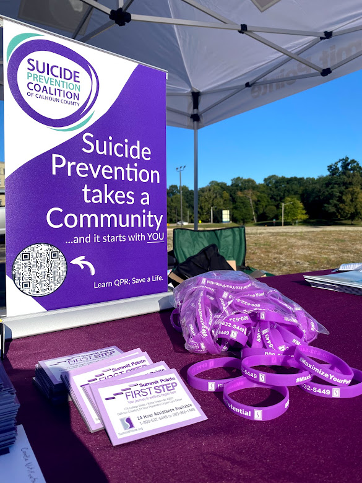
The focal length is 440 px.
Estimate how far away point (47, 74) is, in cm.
57.8
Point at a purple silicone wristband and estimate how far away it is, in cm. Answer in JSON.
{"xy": [273, 376], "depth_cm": 39.2}
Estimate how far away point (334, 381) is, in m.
0.397
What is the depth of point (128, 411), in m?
0.353
